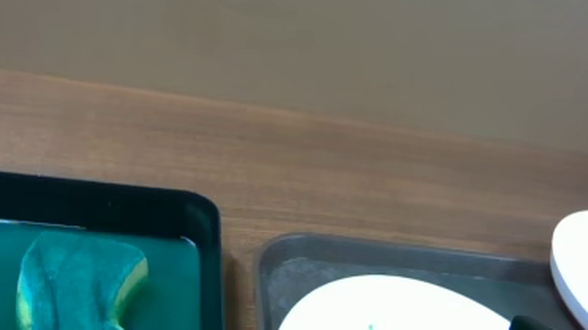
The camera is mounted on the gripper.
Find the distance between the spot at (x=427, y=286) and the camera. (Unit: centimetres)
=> Approximately 36 centimetres.
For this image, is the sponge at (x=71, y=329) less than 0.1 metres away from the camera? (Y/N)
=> N
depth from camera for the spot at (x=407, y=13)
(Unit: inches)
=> Close to 23 inches.
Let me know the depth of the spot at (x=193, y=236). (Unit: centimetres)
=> About 37 centimetres.
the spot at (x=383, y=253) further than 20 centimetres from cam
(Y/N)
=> Y
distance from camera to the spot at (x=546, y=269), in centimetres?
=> 43 centimetres.
